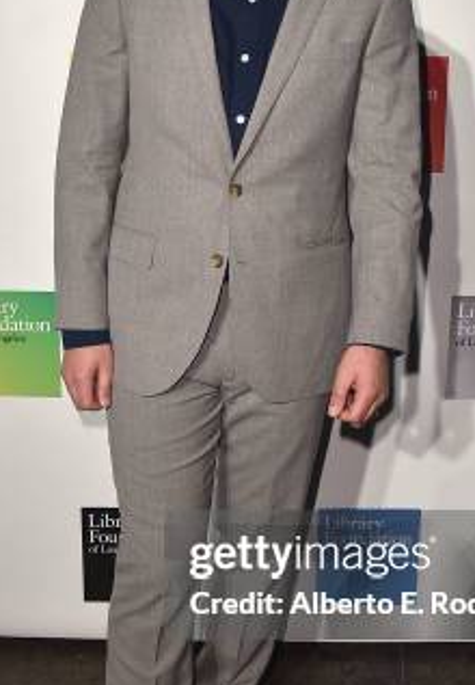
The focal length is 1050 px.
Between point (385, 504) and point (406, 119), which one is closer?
point (406, 119)

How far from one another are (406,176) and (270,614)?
2.95ft

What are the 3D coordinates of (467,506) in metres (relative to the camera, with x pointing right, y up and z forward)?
(0.57, -0.41, 2.59)

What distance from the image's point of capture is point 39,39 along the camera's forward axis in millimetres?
2336

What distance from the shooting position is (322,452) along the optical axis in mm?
2501

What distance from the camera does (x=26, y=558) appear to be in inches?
104

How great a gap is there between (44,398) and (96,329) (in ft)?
2.56

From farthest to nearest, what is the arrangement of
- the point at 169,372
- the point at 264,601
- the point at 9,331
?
the point at 9,331
the point at 264,601
the point at 169,372

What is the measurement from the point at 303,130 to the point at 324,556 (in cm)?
126

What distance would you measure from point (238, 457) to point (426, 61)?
1.02 m

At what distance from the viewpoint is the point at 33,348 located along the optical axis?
2501mm

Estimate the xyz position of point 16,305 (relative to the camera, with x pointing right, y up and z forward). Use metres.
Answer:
(-0.52, 0.09, 2.48)

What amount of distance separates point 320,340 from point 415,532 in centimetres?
93

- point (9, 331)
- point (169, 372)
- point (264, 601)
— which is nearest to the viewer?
point (169, 372)

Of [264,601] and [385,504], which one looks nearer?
[264,601]

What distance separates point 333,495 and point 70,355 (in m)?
0.97

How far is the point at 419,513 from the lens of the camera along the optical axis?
258 centimetres

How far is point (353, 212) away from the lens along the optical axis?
187 centimetres

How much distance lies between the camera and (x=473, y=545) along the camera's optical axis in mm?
2637

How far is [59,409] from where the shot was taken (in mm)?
2547

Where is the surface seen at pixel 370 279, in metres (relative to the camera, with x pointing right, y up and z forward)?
(0.23, 0.11, 1.82)

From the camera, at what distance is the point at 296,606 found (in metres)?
2.68

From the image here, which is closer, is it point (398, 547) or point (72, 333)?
point (72, 333)
